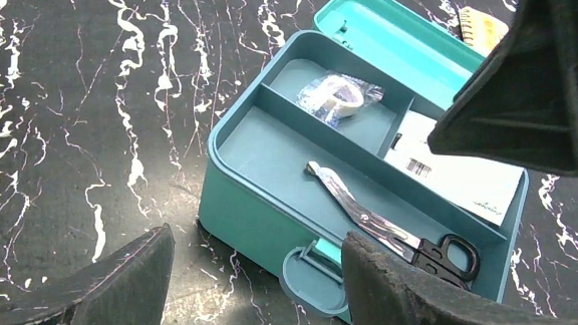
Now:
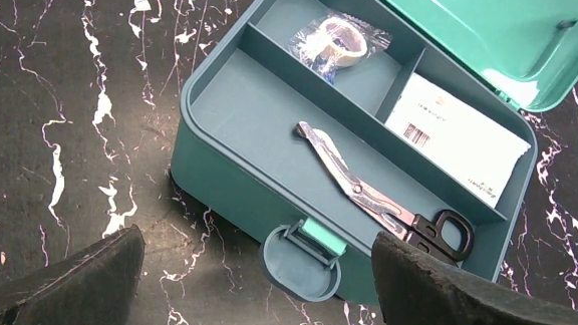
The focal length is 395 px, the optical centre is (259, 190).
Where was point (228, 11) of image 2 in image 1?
[237, 83]
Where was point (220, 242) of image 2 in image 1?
[247, 282]
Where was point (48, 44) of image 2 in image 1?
[89, 122]
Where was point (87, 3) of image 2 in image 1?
[120, 87]
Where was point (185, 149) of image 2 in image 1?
[212, 192]
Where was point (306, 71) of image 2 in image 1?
[312, 119]
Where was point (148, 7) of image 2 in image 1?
[169, 86]
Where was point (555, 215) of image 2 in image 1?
[566, 237]
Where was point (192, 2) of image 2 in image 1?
[206, 78]
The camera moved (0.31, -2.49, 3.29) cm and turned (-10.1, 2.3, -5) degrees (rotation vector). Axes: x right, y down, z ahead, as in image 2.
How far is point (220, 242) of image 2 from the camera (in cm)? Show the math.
Match in image 1: (247, 282)
Lens distortion: small
Corrected for the turn = (247, 282) rotated by (10.1, -2.3, 5) degrees = (227, 209)
Disparity in y = 209 - 242 = -33 px
Pixels from centre = 209 - 190 = 19 px
Depth = (focal length * move down - pixels from centre * move ahead) / disparity = (395 * (-2.49) - 19 * 3.29) / (-33) = (-983.55 - 62.51) / (-33) = -1046.06 / (-33) = 31.7 cm
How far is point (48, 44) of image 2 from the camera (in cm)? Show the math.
Match in image 1: (89, 122)
Lens distortion: small
Corrected for the turn = (89, 122) rotated by (10.1, -2.3, 5) degrees = (71, 29)
Disparity in x = 71 - 48 = 23 px
Pixels from centre = 71 - 259 = -188 px
Depth = (focal length * move right - pixels from centre * move ahead) / disparity = (395 * 0.31 - (-188) * 3.29) / 23 = (122.45 - (-618.52)) / 23 = 740.97 / 23 = 32.2 cm
